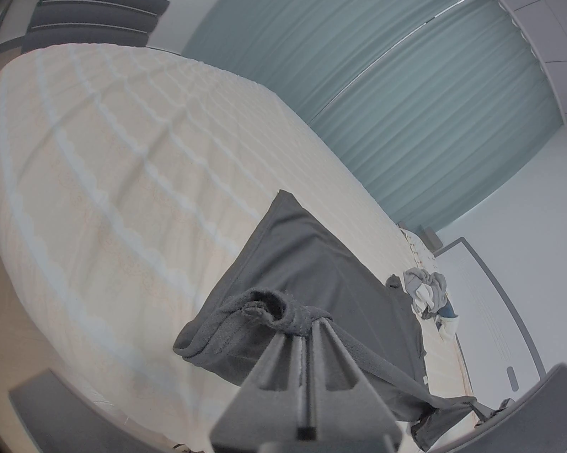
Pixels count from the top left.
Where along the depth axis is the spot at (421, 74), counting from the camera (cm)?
98.8 centimeters
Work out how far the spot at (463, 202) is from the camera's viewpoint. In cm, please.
138.0 centimeters
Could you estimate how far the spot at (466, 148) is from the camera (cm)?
112.3 centimeters
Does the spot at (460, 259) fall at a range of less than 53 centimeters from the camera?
no
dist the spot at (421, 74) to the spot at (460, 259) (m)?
1.657 meters
